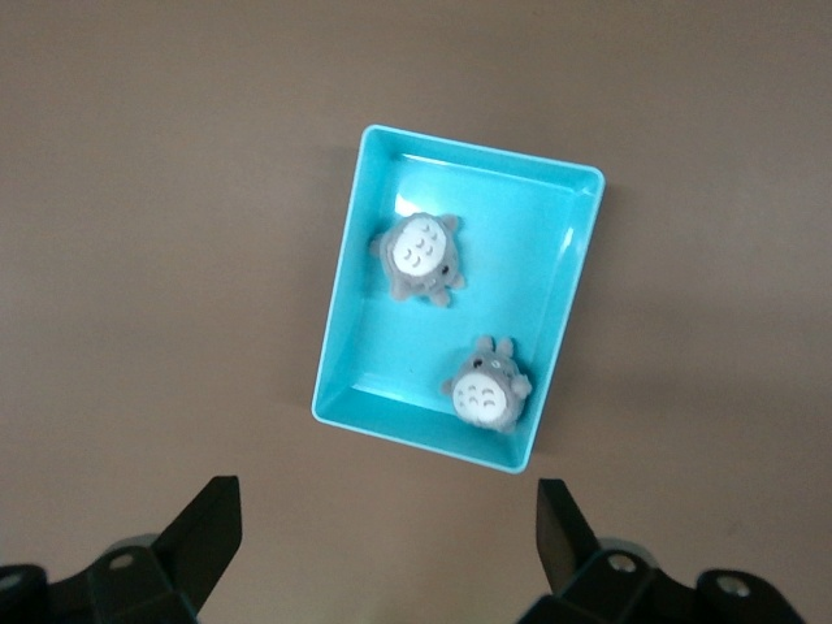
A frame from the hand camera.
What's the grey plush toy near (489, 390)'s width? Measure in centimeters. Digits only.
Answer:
8.0
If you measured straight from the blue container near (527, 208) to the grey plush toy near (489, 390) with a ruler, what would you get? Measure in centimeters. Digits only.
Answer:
21.7
